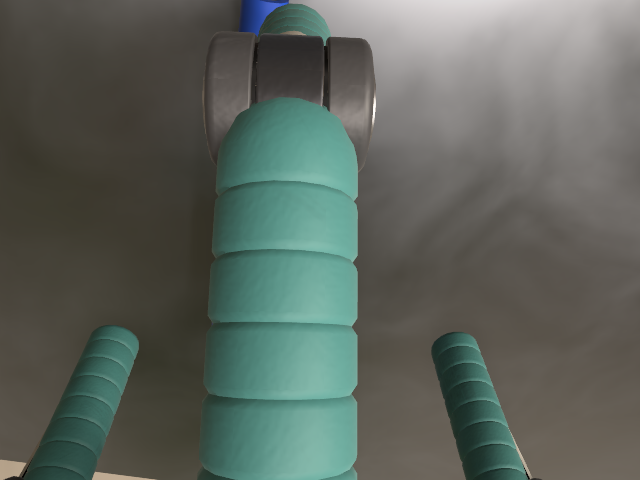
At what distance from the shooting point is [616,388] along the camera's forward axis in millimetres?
243

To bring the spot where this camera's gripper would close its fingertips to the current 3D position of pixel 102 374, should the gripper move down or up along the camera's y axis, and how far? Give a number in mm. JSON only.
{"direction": "down", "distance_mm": 28}

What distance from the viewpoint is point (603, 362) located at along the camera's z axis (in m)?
0.230

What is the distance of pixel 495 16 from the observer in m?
0.137

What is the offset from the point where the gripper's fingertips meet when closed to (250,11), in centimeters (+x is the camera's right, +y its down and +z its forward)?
(-0.9, -6.4, -0.8)

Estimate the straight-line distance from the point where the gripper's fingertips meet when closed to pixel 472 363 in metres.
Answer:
0.057

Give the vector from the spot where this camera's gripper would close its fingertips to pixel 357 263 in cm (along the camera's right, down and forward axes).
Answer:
(2.2, 0.2, 5.7)

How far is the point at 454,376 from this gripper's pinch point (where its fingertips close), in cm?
5.4

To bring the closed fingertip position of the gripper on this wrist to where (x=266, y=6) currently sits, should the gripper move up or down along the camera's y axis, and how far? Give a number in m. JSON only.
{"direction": "up", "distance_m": 0.064}

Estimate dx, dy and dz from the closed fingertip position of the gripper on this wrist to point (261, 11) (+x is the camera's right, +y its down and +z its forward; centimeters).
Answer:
(-0.6, -6.3, -0.9)

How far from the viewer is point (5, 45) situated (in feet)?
0.453

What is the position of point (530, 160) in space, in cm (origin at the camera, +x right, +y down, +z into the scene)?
(6.9, -2.6, 16.4)

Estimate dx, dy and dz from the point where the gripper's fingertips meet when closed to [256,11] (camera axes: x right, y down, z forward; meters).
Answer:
(-0.008, -0.063, -0.009)

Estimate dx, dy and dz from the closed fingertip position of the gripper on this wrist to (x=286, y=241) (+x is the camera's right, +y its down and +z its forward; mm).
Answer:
(5, -7, -91)

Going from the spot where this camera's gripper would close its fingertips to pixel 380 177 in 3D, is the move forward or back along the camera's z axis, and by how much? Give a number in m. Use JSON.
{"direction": "forward", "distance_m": 0.035}

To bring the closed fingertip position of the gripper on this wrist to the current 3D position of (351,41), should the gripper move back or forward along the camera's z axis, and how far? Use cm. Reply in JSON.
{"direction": "back", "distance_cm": 8.3}

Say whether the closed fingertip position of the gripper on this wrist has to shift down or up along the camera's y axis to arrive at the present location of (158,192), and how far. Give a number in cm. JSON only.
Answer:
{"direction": "up", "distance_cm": 2.3}
